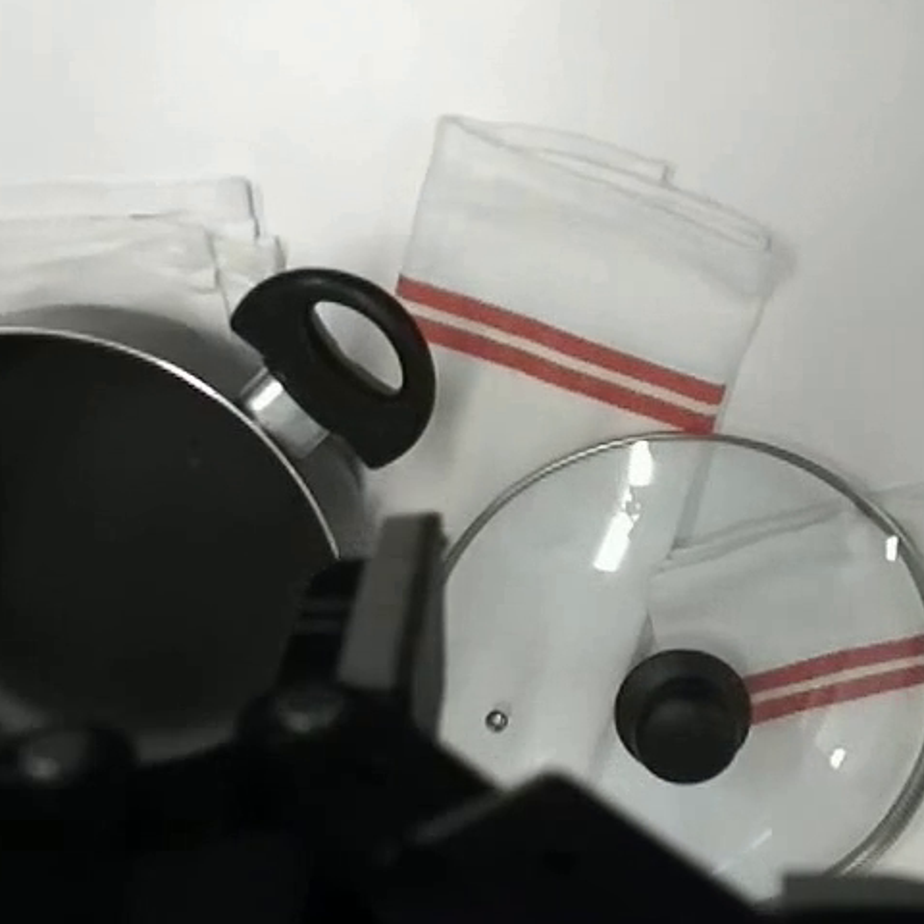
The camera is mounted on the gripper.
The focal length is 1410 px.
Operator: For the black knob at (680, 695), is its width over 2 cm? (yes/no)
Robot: yes
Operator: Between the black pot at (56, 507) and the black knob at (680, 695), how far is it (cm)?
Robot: ~29.7 cm
